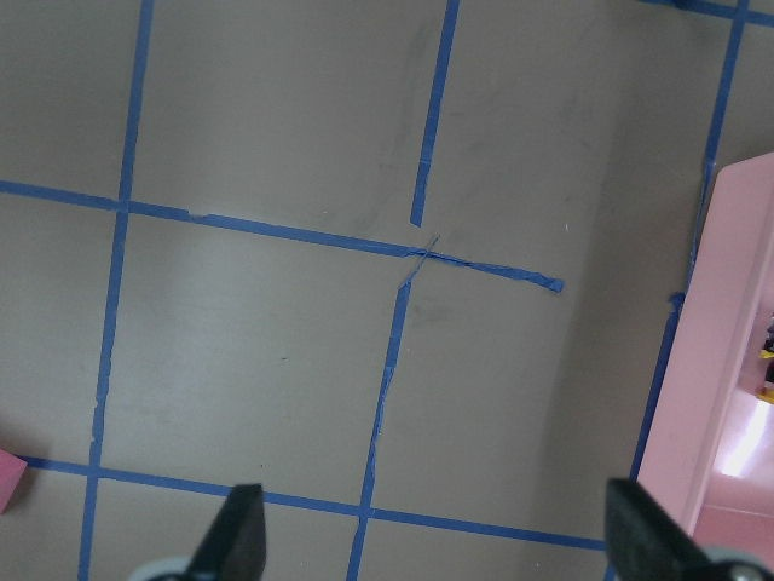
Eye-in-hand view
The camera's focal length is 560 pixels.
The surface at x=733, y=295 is 7.3 centimetres above the work surface.
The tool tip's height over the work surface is 32.6 centimetres.
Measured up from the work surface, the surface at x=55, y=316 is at 0.0 centimetres.
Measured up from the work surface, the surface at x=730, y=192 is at 2.8 centimetres.
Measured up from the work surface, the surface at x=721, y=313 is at 6.3 centimetres.
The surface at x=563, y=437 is 0.0 centimetres above the work surface.
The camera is 47.7 centimetres above the work surface.
